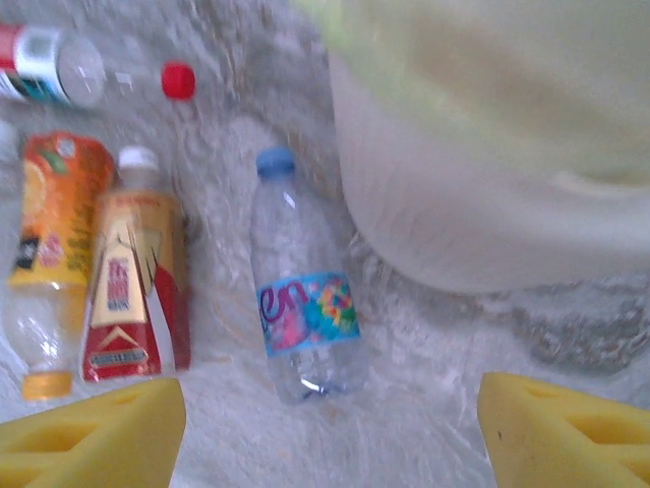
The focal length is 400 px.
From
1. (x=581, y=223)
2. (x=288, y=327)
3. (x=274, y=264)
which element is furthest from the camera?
(x=274, y=264)

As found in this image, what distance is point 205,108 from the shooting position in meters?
0.384

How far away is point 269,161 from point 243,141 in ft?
0.231

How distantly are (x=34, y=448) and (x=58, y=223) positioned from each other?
279 millimetres

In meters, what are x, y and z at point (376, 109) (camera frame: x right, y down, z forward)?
(0.018, -0.047, 0.138)

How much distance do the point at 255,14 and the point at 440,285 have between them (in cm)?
33.1

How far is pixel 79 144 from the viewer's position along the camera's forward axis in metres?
0.315

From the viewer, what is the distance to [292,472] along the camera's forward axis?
304 mm

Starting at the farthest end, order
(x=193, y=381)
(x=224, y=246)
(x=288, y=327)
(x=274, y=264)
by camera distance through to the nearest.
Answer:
(x=224, y=246) → (x=193, y=381) → (x=274, y=264) → (x=288, y=327)

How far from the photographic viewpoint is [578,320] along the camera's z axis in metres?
0.329

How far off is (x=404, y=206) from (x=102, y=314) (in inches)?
8.50

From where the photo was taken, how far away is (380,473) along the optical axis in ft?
0.994

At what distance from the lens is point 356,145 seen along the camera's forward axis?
19.4 cm

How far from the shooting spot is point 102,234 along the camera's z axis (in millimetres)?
288

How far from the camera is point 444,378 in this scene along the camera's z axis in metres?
0.319

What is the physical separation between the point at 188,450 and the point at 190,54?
0.366 m

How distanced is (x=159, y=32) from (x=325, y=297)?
0.335 meters

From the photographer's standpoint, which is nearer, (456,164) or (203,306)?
(456,164)

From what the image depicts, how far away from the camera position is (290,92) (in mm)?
387

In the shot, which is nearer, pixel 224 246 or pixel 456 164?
pixel 456 164

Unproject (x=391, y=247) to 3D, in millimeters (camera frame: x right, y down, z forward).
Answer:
(47, 3, 286)

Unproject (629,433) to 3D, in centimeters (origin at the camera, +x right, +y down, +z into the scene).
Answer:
(5.2, 3.2, 6.7)

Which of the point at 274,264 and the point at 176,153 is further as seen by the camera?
the point at 176,153
